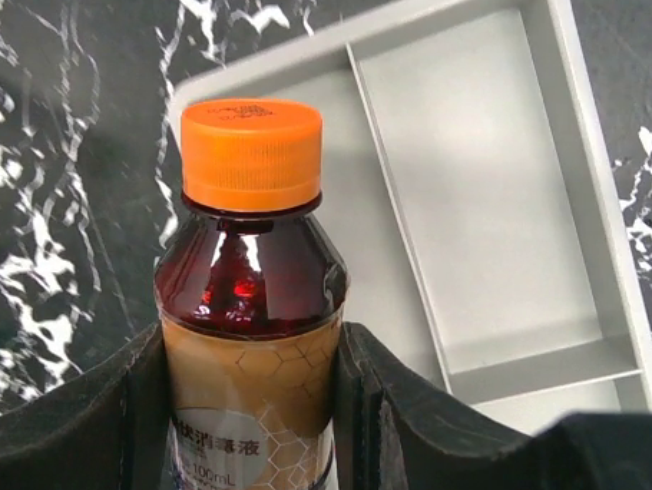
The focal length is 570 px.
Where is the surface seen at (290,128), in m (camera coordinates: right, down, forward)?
(-0.007, -0.021, 0.105)

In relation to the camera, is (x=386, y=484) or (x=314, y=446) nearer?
(x=386, y=484)

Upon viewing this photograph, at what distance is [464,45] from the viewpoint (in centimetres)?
22.7

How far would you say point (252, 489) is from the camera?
0.125m

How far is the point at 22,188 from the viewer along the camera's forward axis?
26.1 cm

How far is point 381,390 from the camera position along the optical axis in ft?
0.308

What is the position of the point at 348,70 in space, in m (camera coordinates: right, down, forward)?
(0.009, -0.071, 0.235)

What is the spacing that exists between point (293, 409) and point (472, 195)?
144 millimetres

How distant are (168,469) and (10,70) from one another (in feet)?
0.672

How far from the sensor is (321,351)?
12.0 cm

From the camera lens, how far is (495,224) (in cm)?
23.6

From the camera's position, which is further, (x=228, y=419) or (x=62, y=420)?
(x=228, y=419)

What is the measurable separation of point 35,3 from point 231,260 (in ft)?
0.687

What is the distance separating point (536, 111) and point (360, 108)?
0.226ft

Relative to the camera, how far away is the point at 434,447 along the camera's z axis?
6.4cm

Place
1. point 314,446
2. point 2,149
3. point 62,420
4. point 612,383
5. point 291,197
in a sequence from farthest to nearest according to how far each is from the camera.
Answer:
1. point 2,149
2. point 612,383
3. point 314,446
4. point 291,197
5. point 62,420

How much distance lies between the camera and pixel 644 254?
23.1cm

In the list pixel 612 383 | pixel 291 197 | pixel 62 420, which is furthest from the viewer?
pixel 612 383

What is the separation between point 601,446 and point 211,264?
8.4cm

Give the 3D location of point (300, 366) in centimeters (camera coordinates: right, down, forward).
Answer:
(-0.5, 2.5, 11.7)

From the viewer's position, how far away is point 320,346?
4.69 inches

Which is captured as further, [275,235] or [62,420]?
[275,235]

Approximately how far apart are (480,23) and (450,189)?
0.212ft
